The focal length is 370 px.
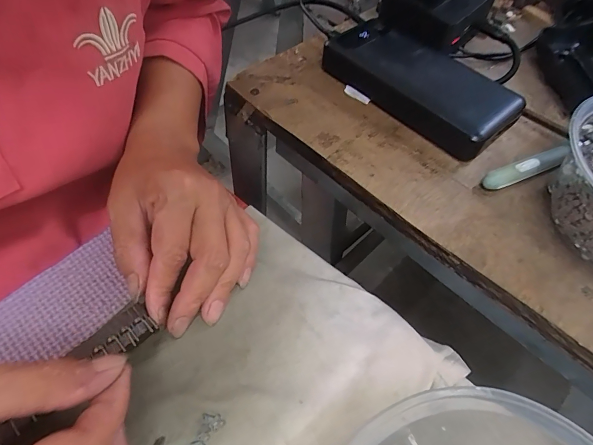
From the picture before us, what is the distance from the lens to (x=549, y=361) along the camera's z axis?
25.0 centimetres

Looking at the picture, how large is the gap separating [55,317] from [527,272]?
0.938 feet

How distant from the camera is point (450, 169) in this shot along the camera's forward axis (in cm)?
27.0

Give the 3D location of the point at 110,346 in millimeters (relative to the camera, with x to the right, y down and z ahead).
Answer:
(-100, 67, 199)

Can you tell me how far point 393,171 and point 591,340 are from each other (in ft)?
0.496

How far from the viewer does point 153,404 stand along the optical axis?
193mm

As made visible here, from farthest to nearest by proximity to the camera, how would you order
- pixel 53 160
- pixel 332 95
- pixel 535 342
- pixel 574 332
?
1. pixel 332 95
2. pixel 535 342
3. pixel 53 160
4. pixel 574 332

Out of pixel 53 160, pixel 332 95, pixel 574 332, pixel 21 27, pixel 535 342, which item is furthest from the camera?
pixel 332 95

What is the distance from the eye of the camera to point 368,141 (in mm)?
279

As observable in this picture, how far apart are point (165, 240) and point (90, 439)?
97 mm

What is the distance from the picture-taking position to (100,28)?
209 mm

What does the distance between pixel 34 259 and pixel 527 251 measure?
13.50 inches

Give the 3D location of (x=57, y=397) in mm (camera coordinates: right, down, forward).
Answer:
(-98, 71, 150)

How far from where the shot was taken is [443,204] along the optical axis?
252 mm

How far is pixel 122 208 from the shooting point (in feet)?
0.719

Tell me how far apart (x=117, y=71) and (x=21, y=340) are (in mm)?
168

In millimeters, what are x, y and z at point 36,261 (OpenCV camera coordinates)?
(-193, 29, 273)

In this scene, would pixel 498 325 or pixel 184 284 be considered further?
pixel 498 325

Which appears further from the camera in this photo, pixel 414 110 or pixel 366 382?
pixel 414 110

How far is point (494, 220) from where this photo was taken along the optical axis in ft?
0.815

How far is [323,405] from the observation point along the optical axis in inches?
7.77

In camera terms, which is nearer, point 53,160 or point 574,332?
point 574,332

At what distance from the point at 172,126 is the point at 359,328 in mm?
196
